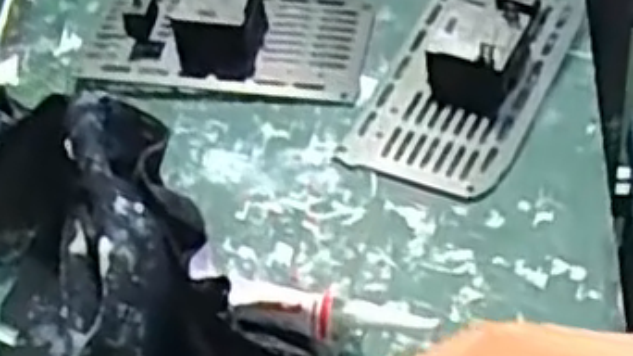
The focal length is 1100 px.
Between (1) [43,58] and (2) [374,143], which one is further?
(1) [43,58]

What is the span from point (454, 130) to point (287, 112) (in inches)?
3.01

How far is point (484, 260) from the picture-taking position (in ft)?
1.408

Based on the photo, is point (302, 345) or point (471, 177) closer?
point (302, 345)

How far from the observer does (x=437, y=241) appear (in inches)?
17.25

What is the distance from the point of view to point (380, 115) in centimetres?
48.2

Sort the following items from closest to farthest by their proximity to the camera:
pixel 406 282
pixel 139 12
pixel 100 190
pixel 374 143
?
1. pixel 100 190
2. pixel 406 282
3. pixel 374 143
4. pixel 139 12

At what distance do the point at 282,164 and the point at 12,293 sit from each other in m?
0.123

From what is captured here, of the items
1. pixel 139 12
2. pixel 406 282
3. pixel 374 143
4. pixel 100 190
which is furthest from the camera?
pixel 139 12

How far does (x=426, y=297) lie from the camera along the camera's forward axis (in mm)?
423

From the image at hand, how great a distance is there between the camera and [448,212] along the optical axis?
446 mm

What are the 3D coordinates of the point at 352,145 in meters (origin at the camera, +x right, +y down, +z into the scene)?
(0.016, -0.014, 0.475)

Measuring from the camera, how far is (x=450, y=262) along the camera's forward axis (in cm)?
43.0

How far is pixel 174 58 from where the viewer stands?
1.688 ft

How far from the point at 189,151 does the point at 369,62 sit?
96mm

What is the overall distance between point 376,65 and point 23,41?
6.82 inches

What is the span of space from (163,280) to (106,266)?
0.023m

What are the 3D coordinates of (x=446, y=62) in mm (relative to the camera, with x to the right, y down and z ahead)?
(56, -50, 473)

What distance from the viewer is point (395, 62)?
19.83 inches

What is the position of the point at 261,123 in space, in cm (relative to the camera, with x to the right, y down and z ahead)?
(-2.4, -2.4, 49.1)

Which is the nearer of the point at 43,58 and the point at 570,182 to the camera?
the point at 570,182

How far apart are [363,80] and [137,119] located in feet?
0.377

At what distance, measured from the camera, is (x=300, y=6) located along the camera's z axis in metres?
0.535
